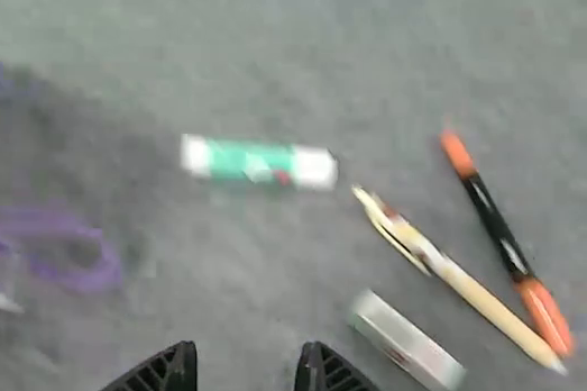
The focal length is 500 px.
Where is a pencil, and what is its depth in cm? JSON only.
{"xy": [452, 276], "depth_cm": 27.3}
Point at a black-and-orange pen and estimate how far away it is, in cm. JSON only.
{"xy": [503, 243], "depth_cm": 28.0}
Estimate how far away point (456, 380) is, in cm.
26.7
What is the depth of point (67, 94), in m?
0.29
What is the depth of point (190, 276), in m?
0.27
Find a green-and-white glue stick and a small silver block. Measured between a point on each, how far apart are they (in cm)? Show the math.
Green-and-white glue stick: pixel (258, 163), depth ~ 27.7 cm
Small silver block: pixel (407, 344), depth ~ 25.4 cm
Gap in the image plane ~ 12.0 cm
Depth gap = 27.7 - 25.4 = 2.3 cm
Straight-line distance = sqrt(gap in the image plane**2 + depth gap**2) = sqrt(12.0**2 + 2.3**2) = 12.2 cm
